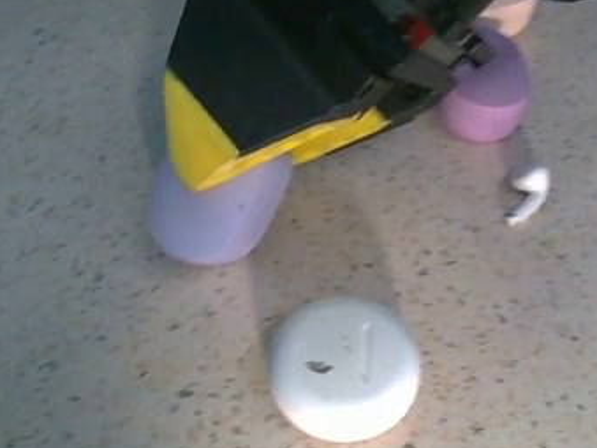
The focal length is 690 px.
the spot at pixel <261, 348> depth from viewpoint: 237 millimeters
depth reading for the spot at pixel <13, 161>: 293 millimeters
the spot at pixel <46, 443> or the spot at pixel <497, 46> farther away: The spot at pixel <497, 46>
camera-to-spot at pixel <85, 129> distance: 306 millimeters
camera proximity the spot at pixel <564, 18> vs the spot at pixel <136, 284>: The spot at pixel <136, 284>
